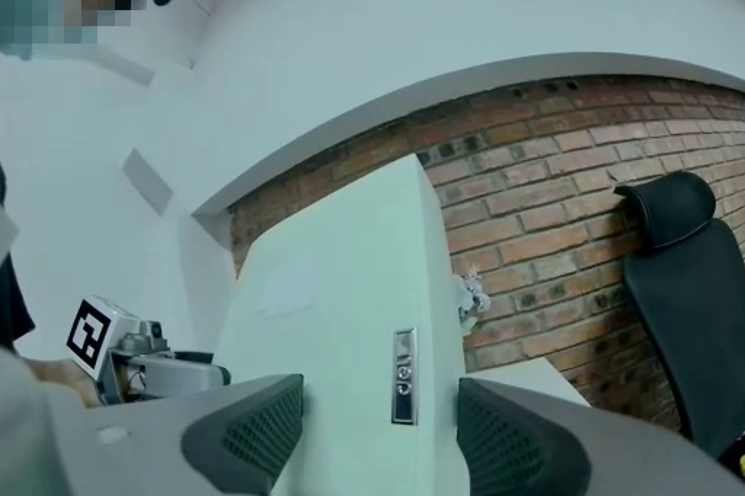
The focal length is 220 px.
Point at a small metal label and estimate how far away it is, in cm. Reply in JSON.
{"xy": [402, 377], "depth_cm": 8.2}
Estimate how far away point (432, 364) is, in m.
0.08
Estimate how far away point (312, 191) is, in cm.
63.0
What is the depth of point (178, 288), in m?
0.53
